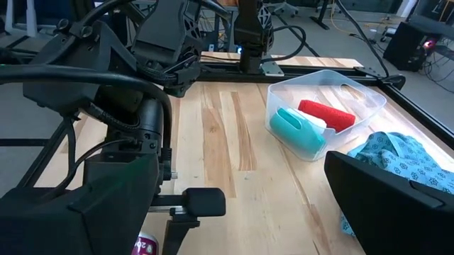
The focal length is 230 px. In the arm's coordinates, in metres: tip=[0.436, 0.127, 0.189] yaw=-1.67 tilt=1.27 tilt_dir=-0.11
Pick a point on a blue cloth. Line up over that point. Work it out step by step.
Blue cloth: at (420, 169)
Where the gripper would land: below the image
Offset right in the image ≈ 0.225 m
Offset up in the image ≈ 0.109 m
Image right, in the arm's axes = (cos(yaw), sin(yaw)) = (cos(-1.67), sin(-1.67)) = (-0.099, -0.995)
Image up, in the arm's axes = (-sin(yaw), cos(yaw)) = (0.995, -0.099)
Move = offset right × image right + offset up × image up = 0.225 × (-0.099, -0.995) + 0.109 × (0.995, -0.099) = (0.086, -0.235) m
New position = tip + move = (0.436, 0.127) + (0.086, -0.235) = (0.522, -0.108) m
Length of the move = √(0.086² + (-0.235)²) = 0.250 m
Lined up before moving (within 0.02 m)? 0.250 ≥ 0.02, so no
